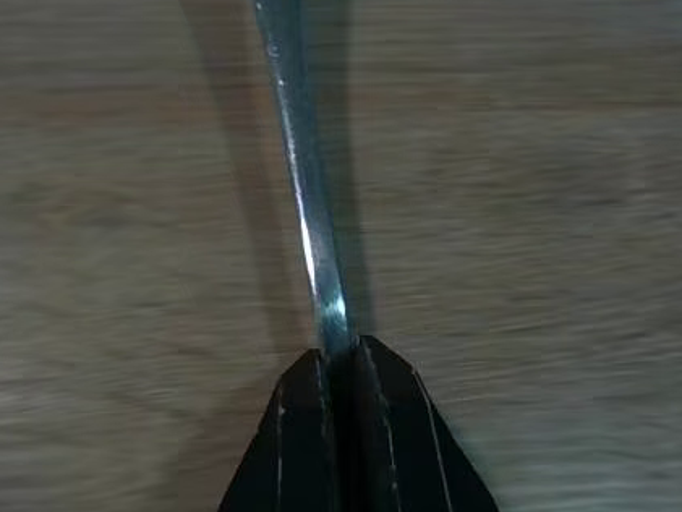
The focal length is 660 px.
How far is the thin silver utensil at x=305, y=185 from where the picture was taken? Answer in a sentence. The z-distance from the camera to the thin silver utensil at x=305, y=185 is 4.8 in.
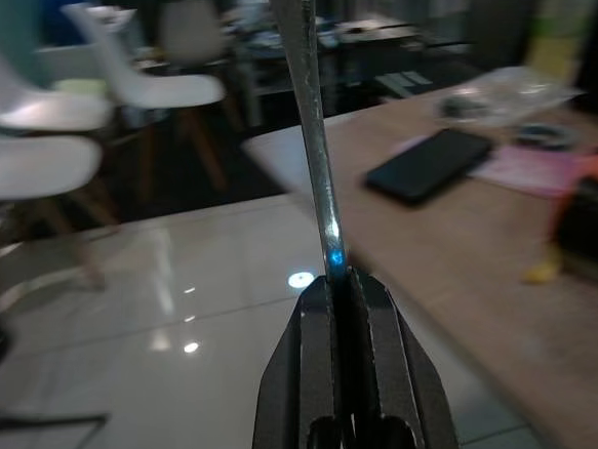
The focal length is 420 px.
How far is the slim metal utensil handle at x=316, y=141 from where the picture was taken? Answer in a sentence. The z-distance from the camera to the slim metal utensil handle at x=316, y=141 is 3.8 in.
